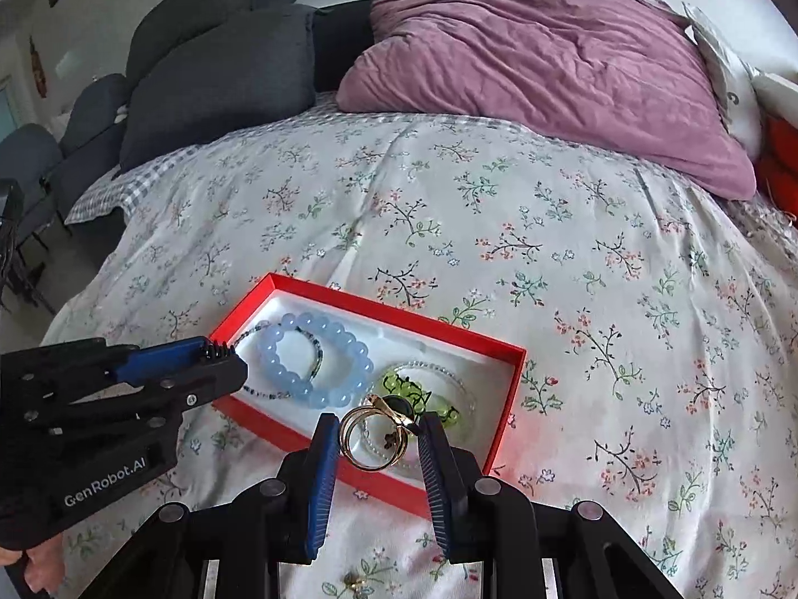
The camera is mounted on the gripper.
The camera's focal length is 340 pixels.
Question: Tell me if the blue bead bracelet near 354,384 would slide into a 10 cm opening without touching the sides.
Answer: yes

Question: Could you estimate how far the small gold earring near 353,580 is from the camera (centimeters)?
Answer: about 15.3 cm

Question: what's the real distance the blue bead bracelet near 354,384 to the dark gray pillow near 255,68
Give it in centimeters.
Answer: about 77.3 cm

